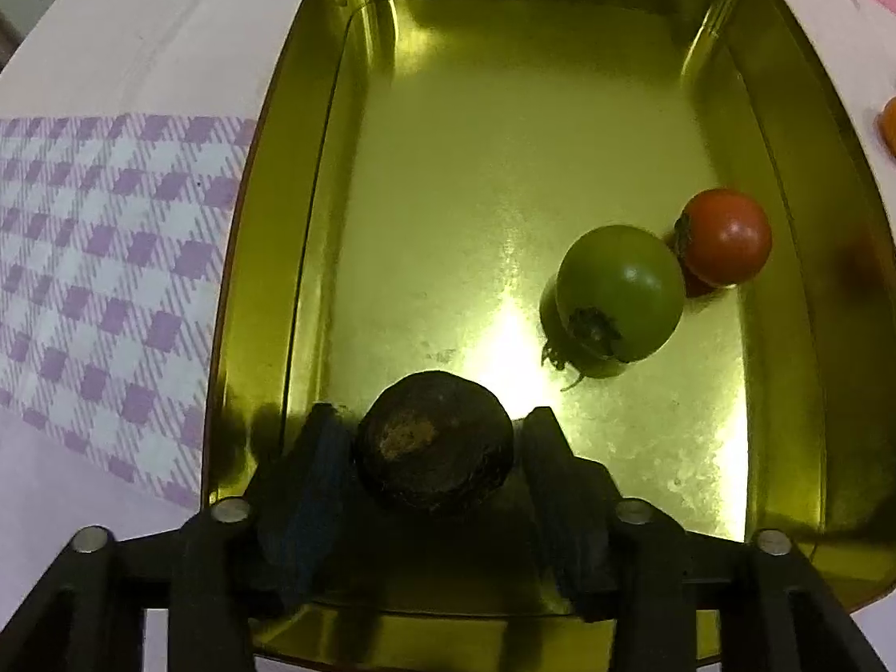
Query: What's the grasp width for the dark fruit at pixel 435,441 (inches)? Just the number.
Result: 1.5
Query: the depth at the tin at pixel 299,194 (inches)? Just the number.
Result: 5.6
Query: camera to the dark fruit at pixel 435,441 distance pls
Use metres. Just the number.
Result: 0.108
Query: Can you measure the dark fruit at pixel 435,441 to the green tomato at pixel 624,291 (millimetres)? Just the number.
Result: 57
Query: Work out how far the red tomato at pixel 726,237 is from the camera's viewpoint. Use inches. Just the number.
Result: 4.8
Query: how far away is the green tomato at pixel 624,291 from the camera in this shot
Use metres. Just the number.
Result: 0.112
